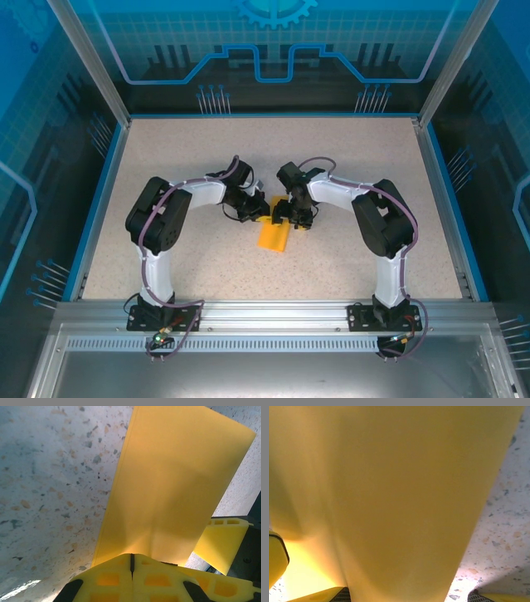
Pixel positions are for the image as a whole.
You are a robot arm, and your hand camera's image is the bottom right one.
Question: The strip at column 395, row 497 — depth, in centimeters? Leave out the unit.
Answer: 7.1

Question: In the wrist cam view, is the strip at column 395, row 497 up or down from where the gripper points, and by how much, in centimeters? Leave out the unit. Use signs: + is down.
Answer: -4.8

